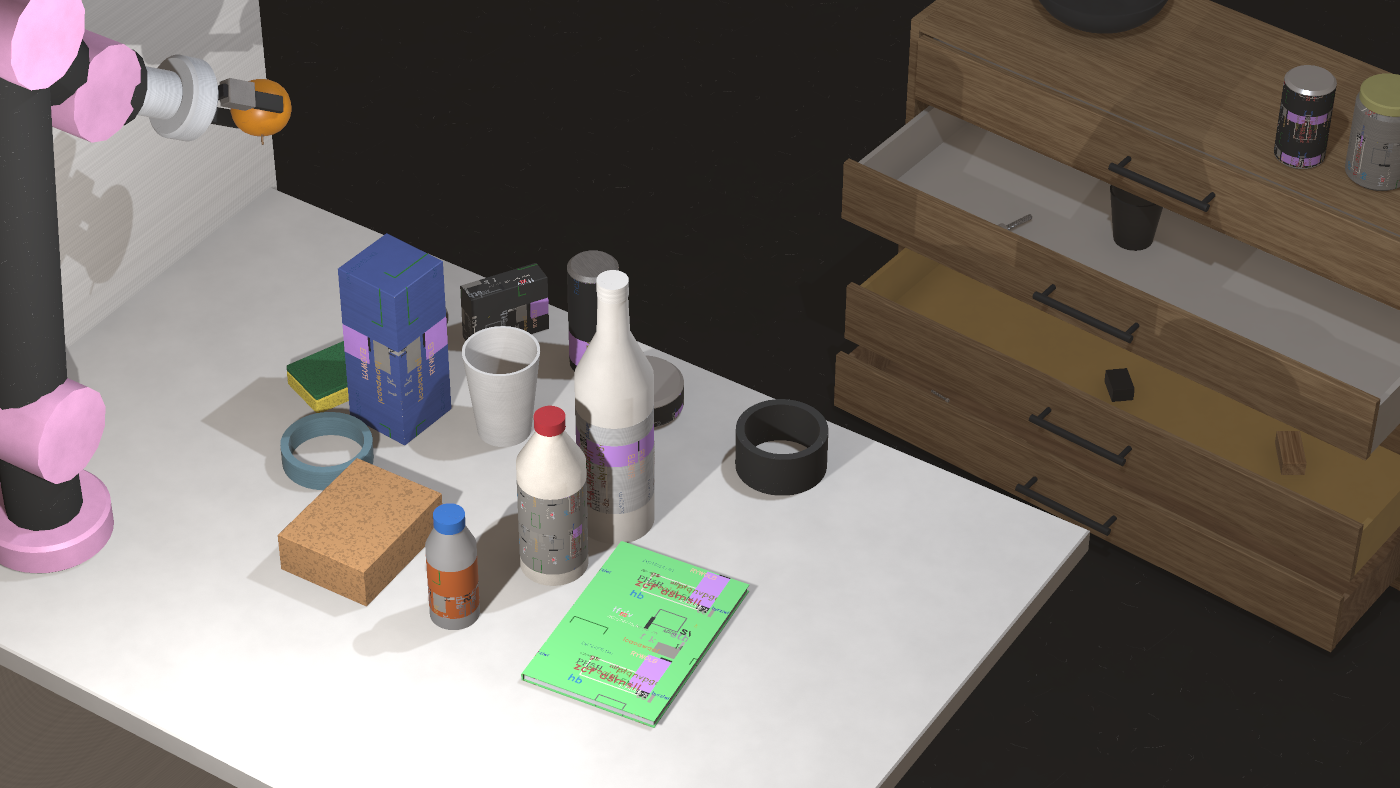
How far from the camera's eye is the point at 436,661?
10.115 ft

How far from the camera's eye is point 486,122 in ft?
17.26

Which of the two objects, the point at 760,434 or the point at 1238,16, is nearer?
the point at 760,434

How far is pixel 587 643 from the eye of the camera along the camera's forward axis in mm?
3089

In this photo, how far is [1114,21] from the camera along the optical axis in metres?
4.37

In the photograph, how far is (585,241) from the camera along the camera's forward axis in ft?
16.48

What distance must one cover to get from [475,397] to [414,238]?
1773mm

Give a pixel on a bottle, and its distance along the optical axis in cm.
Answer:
[616,421], 310.6 cm

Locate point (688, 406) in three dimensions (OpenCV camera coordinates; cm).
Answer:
(-1.2, 1.3, 336.8)

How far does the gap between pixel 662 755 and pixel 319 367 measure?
63.5cm

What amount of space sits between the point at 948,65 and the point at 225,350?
137.1cm

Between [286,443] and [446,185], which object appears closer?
[286,443]

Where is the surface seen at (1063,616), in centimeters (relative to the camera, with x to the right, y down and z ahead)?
(49.0, 30.0, 439.6)

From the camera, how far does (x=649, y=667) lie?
306.5 cm

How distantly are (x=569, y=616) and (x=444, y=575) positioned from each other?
0.433 ft

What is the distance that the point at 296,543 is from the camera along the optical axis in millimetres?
3140

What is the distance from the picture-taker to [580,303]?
333.6 cm

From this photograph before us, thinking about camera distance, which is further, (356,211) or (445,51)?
(445,51)
